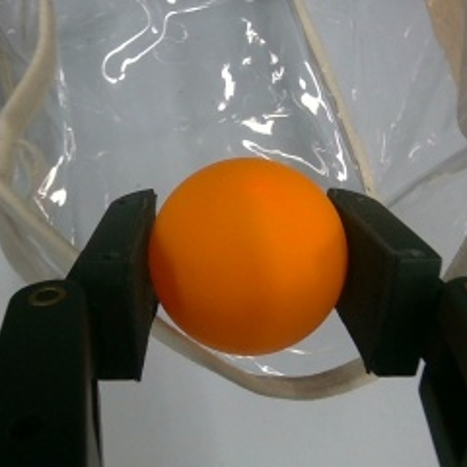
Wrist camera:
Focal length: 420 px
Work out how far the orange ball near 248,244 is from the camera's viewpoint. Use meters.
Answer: 0.084 m
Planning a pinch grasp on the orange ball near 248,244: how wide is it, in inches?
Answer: 1.7 in
